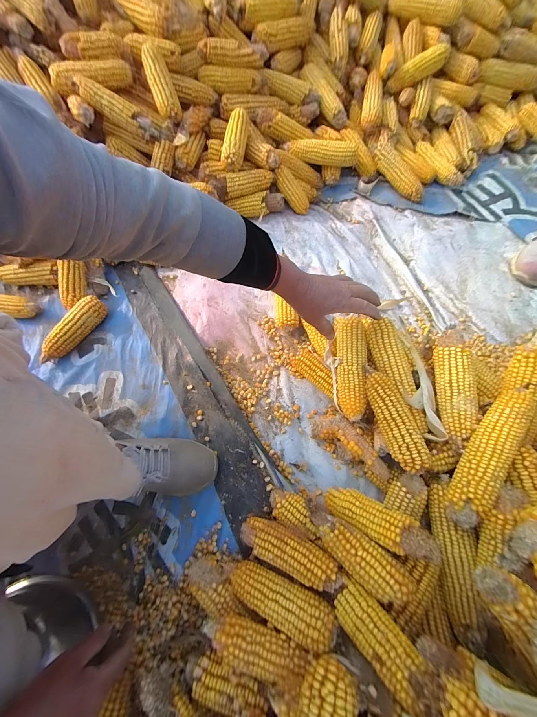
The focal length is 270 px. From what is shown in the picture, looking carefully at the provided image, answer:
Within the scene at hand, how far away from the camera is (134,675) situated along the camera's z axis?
0.355 metres

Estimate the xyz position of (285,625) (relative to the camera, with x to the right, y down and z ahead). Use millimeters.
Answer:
(21, 334, 320)

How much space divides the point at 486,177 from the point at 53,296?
1235mm

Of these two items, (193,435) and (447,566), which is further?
(193,435)

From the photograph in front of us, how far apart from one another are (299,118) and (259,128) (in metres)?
0.134

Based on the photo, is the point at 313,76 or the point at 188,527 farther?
the point at 313,76

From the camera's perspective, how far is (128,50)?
2.163ft

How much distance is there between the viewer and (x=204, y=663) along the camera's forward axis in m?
0.320

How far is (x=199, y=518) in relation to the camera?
45.2cm

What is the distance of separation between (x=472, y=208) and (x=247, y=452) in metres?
0.863

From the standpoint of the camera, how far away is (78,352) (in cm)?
59.5

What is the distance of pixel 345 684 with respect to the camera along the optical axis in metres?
0.246

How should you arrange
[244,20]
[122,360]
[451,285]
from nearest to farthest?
[122,360] < [451,285] < [244,20]

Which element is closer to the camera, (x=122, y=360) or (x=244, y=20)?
(x=122, y=360)

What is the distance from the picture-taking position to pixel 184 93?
718mm

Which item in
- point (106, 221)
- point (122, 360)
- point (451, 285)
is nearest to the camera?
point (106, 221)

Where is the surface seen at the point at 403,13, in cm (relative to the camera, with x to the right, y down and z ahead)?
(39.8, -101.5, 85.6)

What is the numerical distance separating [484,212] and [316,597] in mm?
965

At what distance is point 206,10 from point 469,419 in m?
1.108

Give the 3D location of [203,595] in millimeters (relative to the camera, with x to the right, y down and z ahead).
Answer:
(-94, 340, 368)

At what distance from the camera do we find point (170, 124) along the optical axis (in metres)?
0.677

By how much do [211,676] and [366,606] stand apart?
20.8cm

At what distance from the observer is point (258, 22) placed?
0.738m
